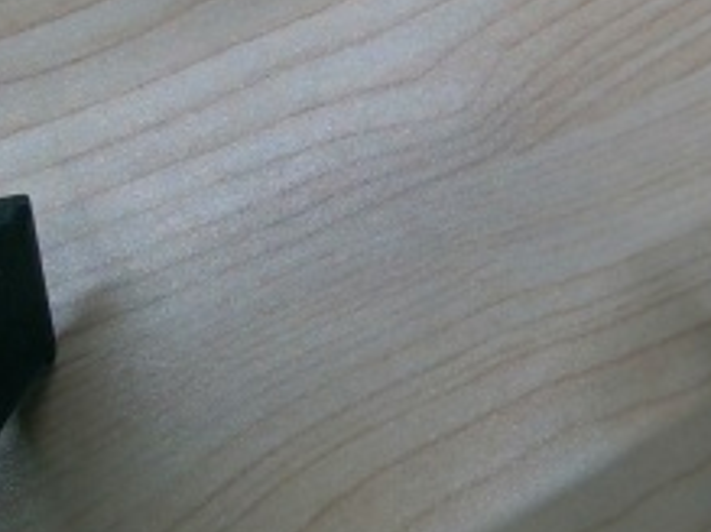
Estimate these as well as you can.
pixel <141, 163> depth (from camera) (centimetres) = 11
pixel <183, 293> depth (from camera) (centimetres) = 10
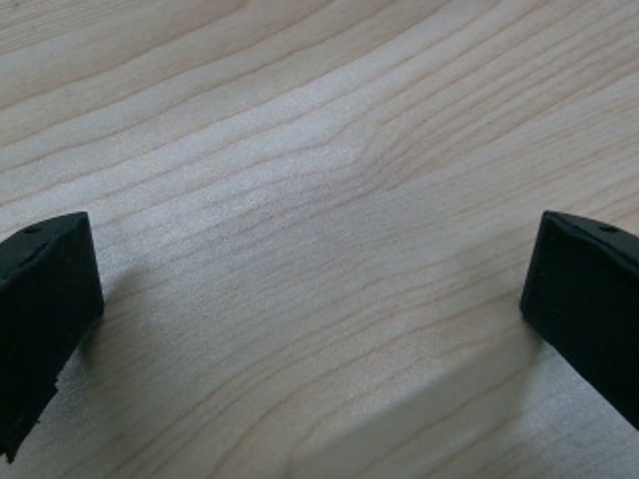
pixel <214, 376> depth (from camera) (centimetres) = 9
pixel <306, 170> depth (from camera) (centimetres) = 11
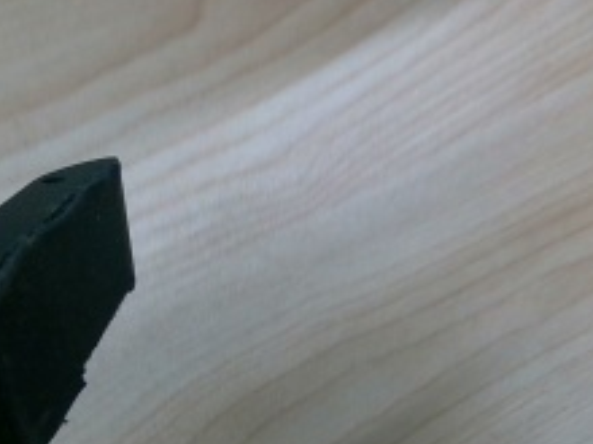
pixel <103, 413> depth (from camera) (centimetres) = 13
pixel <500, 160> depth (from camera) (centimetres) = 16
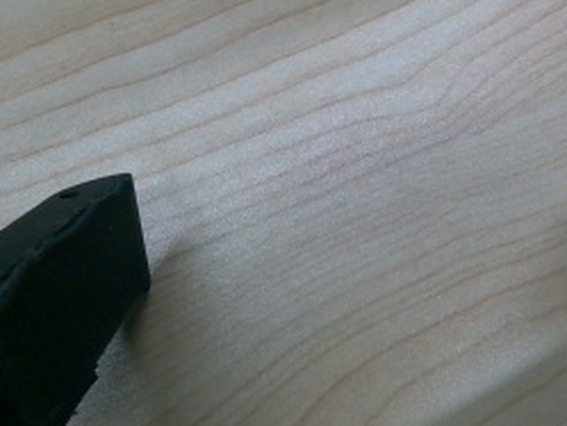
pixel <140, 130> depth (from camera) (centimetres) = 11
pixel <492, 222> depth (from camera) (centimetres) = 10
